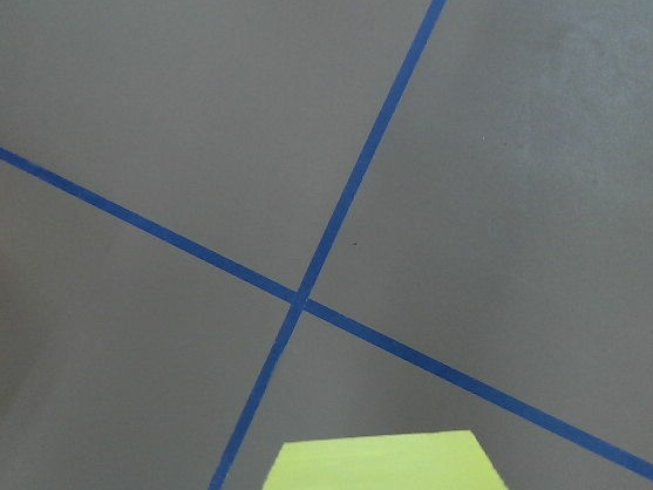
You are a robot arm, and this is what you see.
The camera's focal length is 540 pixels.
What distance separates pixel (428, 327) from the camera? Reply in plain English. The distance between the lens and pixel (428, 327) is 38.9 centimeters.
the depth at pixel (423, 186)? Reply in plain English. Along the camera's viewing axis, pixel (423, 186) is 39.9 centimeters out.
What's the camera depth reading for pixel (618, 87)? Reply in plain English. The distance between the lens and pixel (618, 87) is 37.4 centimeters.
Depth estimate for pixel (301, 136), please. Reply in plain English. Pixel (301, 136) lies at roughly 42.5 centimeters from the camera.
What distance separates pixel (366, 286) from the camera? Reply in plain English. Pixel (366, 286) has a depth from the camera of 40.2 centimeters.
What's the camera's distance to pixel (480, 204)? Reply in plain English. The distance between the lens and pixel (480, 204) is 38.9 centimeters.
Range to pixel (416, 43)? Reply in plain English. Pixel (416, 43) sits 41.0 centimeters from the camera.
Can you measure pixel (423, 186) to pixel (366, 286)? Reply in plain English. The distance from pixel (423, 186) to pixel (366, 286) is 8.5 centimeters.
